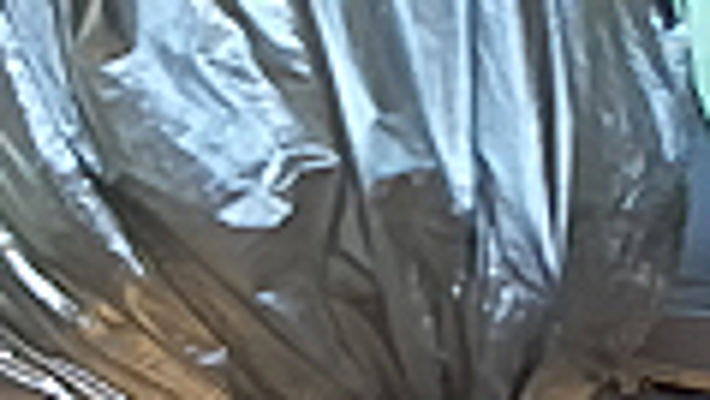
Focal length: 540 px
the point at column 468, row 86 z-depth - 13.8 centimeters.
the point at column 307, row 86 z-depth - 13.3 centimeters.
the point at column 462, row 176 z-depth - 13.9 centimeters.
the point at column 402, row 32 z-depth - 13.3 centimeters.
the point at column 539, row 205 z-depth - 14.5 centimeters.
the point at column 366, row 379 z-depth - 14.8 centimeters.
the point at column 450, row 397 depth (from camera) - 15.3 centimeters.
